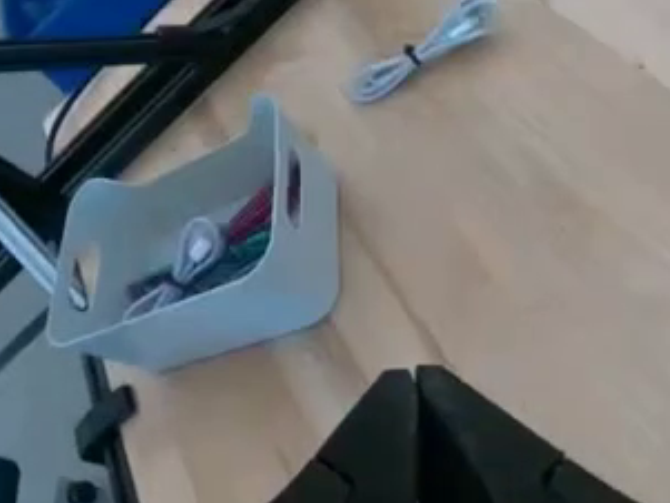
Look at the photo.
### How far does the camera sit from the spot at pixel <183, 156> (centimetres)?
The spot at pixel <183, 156> sits about 63.1 centimetres away.

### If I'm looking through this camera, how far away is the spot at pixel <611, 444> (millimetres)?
Approximately 332 millimetres.

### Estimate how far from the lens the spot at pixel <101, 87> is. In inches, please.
Maybe 29.4 inches.

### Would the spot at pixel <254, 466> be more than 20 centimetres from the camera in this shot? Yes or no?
yes

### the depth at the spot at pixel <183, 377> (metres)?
Roughly 0.512 metres from the viewpoint.

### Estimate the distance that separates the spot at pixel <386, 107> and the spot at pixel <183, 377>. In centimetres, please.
It's about 24.1 centimetres.

